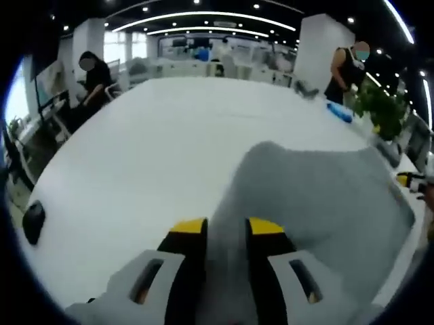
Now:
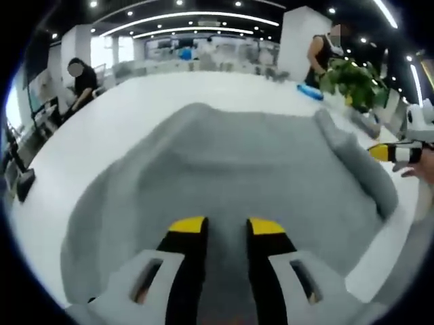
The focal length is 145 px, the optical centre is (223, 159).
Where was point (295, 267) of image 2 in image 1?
on the gripper
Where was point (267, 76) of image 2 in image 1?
[296, 90]
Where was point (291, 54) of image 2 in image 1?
[308, 61]
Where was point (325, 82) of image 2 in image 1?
[357, 107]
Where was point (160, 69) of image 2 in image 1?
[177, 69]
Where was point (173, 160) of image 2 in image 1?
hidden
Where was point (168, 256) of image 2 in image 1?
on the gripper
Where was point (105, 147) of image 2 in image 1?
[145, 187]
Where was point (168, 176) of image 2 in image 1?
hidden
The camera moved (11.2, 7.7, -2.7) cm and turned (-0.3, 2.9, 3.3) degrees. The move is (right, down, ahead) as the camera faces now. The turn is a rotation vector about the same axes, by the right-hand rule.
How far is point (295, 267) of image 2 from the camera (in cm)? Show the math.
Same point in image 1: it moves with the camera, so can't triangulate
Depth by eye: about 5.5 cm
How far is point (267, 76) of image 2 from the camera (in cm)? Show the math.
Same point in image 1: (296, 90)
Lens distortion: too large to triangulate
Depth by eye: about 79.6 cm
